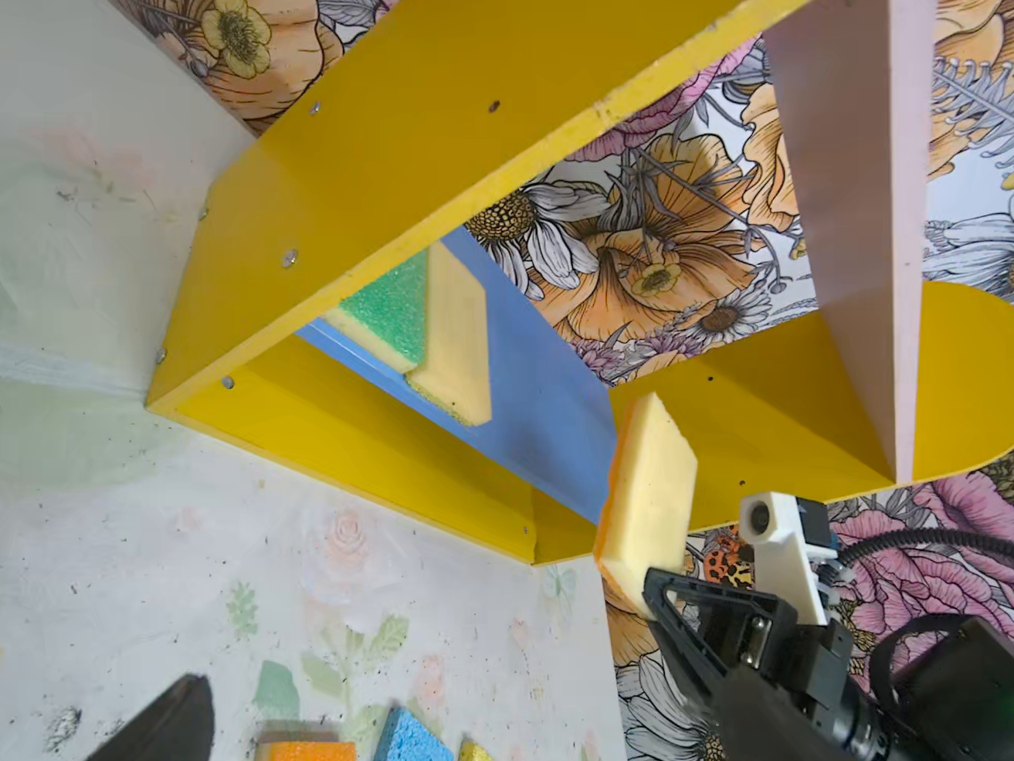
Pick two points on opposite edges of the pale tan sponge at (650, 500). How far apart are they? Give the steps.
Real span ≈ 12.4 cm
Edge pixels: (627, 605), (669, 415)
Apparent span = √((669 - 627)² + (605 - 415)²) = 195 px
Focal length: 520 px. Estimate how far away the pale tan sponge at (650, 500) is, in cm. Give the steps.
Distance from the camera = focal length · real span / apparent span = 520 · 12.4 / 195 = 33.1 cm
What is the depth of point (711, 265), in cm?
68.4
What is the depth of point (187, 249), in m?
0.39
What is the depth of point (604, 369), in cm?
86.4
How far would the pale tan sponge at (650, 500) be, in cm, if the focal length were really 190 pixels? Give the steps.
Distance from the camera = focal length · real span / apparent span = 190 · 12.4 / 195 = 12.1 cm
